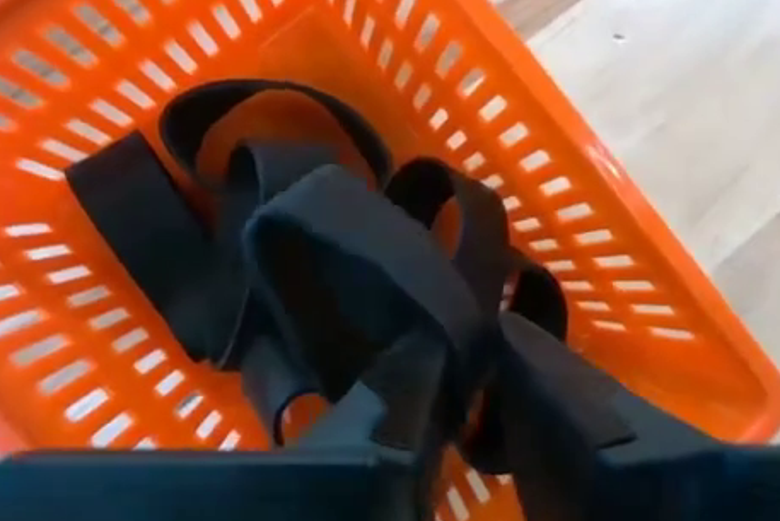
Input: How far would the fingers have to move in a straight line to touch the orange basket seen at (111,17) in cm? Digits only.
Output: 9.5
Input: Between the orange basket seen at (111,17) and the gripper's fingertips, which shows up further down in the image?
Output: the gripper's fingertips
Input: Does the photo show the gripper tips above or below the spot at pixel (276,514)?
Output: above
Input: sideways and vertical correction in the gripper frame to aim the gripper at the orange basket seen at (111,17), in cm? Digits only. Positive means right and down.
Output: [-7.1, -6.0]
